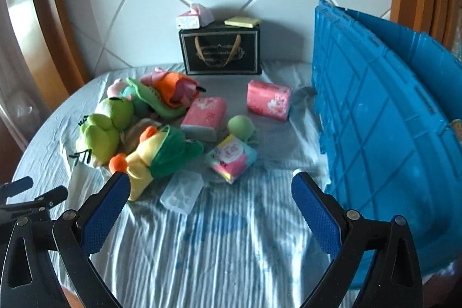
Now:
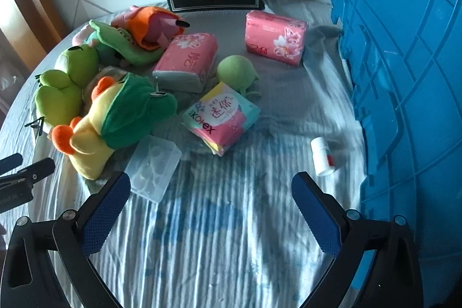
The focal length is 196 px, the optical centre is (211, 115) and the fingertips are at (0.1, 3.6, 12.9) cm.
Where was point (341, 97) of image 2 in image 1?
[315, 141]
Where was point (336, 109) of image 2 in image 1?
[312, 150]
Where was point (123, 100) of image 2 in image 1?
[169, 143]
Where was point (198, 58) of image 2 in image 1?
[214, 117]
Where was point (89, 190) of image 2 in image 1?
[130, 209]
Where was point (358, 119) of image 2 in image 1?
[322, 154]
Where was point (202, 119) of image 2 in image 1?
[219, 158]
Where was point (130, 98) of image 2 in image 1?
[173, 142]
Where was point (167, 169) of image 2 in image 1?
[193, 192]
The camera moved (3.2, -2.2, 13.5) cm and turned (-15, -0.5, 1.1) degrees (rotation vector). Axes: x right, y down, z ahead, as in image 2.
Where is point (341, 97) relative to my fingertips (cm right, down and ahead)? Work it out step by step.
Match in image 1: (315, 141)
Lens distortion: too large to triangulate
Depth ≈ 27.0 cm
Right of the camera ≈ 21.3 cm
Down from the camera ≈ -3.1 cm
Offset = (right, down, depth) - fingertips = (21.3, -3.1, 27.0) - (0.1, 3.6, 12.9) = (21.2, -6.7, 14.1) cm
Is that point where the fingertips would close? no
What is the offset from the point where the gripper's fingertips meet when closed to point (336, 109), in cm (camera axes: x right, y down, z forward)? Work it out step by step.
Match in image 1: (312, 150)
Lens distortion: too large to triangulate
Depth ≈ 26.9 cm
Right of the camera ≈ 20.1 cm
Down from the camera ≈ -1.0 cm
Offset = (right, down, depth) - fingertips = (20.1, -1.0, 26.9) - (0.1, 3.6, 12.9) = (20.0, -4.6, 14.0) cm
Is that point where the fingertips would close? no
